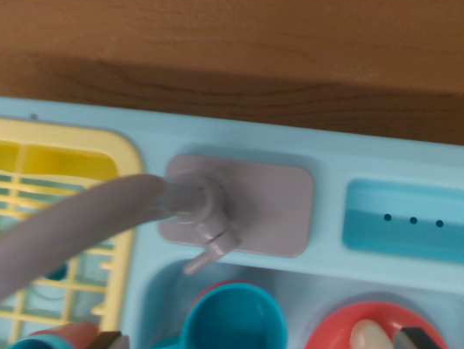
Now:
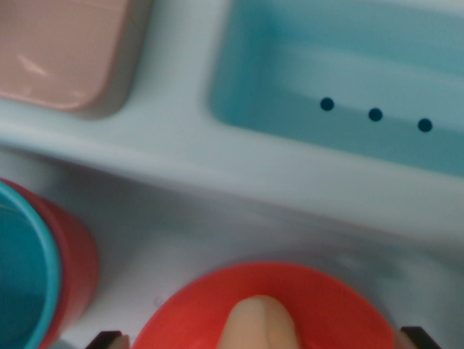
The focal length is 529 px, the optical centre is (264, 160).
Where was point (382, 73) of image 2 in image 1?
[414, 199]
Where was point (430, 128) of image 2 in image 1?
[442, 225]
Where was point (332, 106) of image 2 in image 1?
[390, 218]
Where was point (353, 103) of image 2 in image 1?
[401, 214]
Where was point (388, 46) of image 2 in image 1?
[417, 191]
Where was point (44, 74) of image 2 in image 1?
[281, 243]
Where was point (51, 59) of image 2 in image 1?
[283, 237]
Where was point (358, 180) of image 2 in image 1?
[415, 269]
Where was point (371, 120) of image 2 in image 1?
[411, 223]
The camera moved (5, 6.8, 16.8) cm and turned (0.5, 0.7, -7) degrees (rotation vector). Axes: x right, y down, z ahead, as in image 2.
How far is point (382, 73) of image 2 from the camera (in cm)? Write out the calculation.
In image 1: (414, 199)
Lens distortion: small
Without the rotation = (414, 199) rotated by (-0.5, -0.7, 7) degrees = (401, 221)
Disparity in y = 221 - 73 = 148 px
Pixels from centre = 221 - 160 = 61 px
Depth = (focal length * move down - pixels from centre * move ahead) / disparity = (529 * 6.8 - 61 * 16.8) / 148 = (3597.2 - 1024.8) / 148 = 2572.4 / 148 = 17.4 cm
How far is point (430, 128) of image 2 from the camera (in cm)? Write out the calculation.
In image 1: (442, 225)
Lens distortion: small
Without the rotation = (442, 225) rotated by (-0.5, -0.7, 7) degrees = (426, 250)
Disparity in y = 250 - 128 = 122 px
Pixels from centre = 250 - 160 = 90 px
Depth = (focal length * move down - pixels from centre * move ahead) / disparity = (529 * 6.8 - 90 * 16.8) / 122 = (3597.2 - 1512) / 122 = 2085.2 / 122 = 17.1 cm
